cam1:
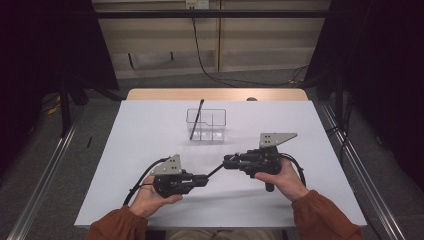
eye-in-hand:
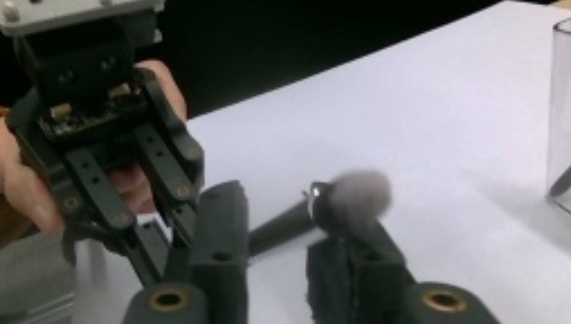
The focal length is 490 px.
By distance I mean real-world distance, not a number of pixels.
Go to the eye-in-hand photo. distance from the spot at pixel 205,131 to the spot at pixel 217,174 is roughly 0.091 meters
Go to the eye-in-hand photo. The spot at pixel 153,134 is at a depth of 0.220 meters.
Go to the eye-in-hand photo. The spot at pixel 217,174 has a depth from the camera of 0.413 meters.
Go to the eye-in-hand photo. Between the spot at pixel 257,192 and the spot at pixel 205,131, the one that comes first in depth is the spot at pixel 257,192.
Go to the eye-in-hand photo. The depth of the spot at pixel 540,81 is 0.410 meters.
